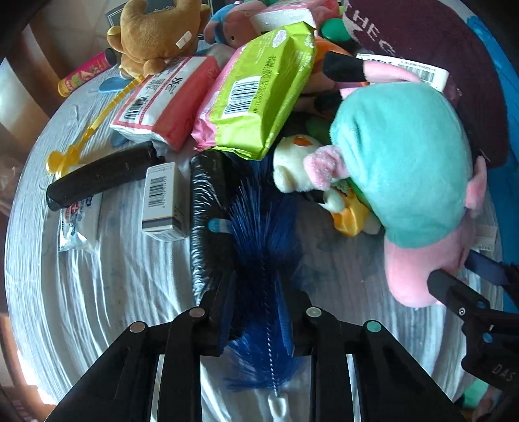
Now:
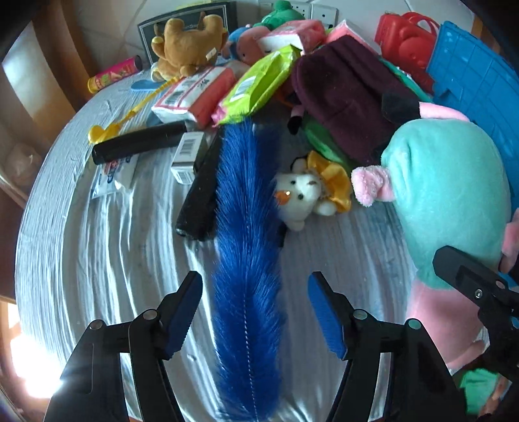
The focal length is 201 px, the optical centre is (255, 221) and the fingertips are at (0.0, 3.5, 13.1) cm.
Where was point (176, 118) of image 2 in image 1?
[142, 138]
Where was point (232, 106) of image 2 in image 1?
[226, 127]
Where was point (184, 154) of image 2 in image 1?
[155, 204]
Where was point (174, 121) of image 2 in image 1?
[140, 143]
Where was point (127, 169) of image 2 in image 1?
[89, 216]
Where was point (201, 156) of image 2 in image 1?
[180, 203]
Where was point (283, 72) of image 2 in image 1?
[302, 70]
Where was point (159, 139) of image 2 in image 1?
[118, 173]
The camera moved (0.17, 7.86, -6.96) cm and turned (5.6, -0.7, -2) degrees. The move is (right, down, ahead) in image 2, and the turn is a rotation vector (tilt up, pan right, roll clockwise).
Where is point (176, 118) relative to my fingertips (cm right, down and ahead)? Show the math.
Match in image 1: (142, 138)
Lens distortion: too large to triangulate
Depth by eye ≈ 25.4 cm
Right of the camera ≈ -11.8 cm
Down from the camera ≈ -15.4 cm
Offset = (right, down, depth) - fingertips = (-11.8, -15.4, 25.4) - (0.0, 3.5, 13.1) = (-11.8, -18.9, 12.3) cm
Between the fingers? no
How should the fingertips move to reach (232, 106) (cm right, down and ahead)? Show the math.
Match in image 1: (226, 127)
Lens distortion: too large to triangulate
Depth by eye ≈ 21.9 cm
Right of the camera ≈ -2.9 cm
Down from the camera ≈ -14.3 cm
Offset = (right, down, depth) - fingertips = (-2.9, -14.3, 21.9) - (0.0, 3.5, 13.1) = (-2.9, -17.8, 8.8) cm
Between the fingers? no
